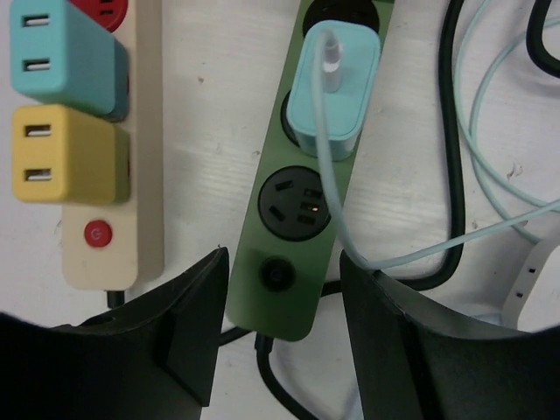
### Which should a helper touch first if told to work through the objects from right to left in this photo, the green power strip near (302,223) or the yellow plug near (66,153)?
the green power strip

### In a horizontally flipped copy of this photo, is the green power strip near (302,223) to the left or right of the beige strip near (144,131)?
left

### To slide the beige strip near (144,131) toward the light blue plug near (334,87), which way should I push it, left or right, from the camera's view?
right

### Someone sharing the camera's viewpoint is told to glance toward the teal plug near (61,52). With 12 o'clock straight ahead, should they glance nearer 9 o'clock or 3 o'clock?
9 o'clock

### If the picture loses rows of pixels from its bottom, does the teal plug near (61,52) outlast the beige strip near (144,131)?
yes

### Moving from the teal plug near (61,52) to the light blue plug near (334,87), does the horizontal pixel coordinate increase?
yes

